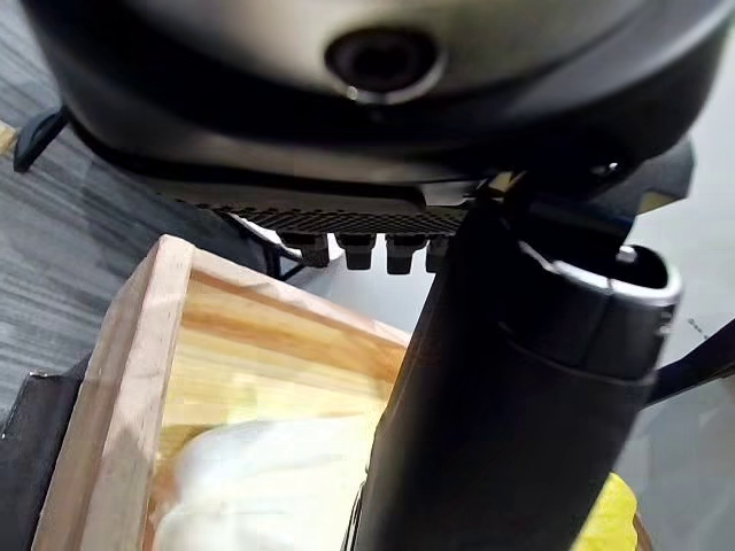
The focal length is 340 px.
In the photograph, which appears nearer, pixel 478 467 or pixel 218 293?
pixel 478 467

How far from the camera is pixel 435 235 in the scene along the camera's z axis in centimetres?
9.9

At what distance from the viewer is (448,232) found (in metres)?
0.08

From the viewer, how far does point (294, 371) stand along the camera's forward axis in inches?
9.46

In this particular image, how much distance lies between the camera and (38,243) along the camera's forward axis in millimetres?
732

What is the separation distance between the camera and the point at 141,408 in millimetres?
115

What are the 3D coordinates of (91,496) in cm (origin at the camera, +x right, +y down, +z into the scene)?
(-8.0, 5.6, 9.3)

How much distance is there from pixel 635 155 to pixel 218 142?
0.191ft

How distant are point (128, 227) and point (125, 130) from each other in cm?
112.0

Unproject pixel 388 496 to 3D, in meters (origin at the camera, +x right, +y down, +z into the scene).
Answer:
(0.001, 0.037, 0.063)

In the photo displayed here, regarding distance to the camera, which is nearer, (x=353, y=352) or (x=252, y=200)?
(x=252, y=200)

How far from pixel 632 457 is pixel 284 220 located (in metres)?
0.69

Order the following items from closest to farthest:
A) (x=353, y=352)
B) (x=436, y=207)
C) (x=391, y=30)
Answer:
(x=391, y=30), (x=436, y=207), (x=353, y=352)

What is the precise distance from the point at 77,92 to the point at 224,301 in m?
0.15

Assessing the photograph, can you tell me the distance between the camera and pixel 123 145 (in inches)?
2.01

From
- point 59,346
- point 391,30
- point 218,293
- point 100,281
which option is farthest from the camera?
point 100,281

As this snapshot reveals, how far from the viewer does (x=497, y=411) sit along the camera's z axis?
0.05 meters

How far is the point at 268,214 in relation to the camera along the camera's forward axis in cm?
7.4

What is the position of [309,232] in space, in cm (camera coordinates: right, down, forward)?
(-2.0, -1.7, 9.3)

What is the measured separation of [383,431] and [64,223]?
1061mm

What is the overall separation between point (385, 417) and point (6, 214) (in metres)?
1.03

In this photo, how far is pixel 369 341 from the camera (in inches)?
10.41
